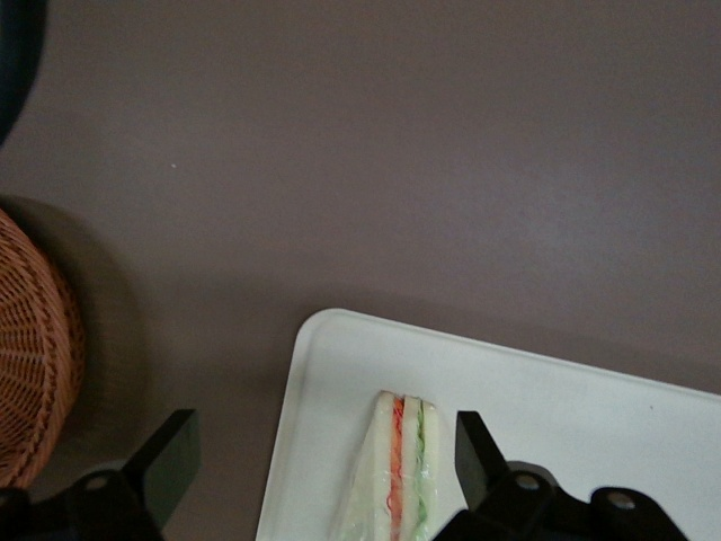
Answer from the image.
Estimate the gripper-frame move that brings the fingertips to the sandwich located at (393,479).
right 3.8 centimeters, down 14.3 centimeters and forward 17.0 centimeters
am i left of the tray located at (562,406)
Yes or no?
yes
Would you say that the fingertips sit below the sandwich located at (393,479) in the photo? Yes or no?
no
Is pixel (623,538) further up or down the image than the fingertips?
down
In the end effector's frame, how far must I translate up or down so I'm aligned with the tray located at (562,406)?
down 7.8 centimeters
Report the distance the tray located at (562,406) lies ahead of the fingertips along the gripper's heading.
around 16.7 centimeters
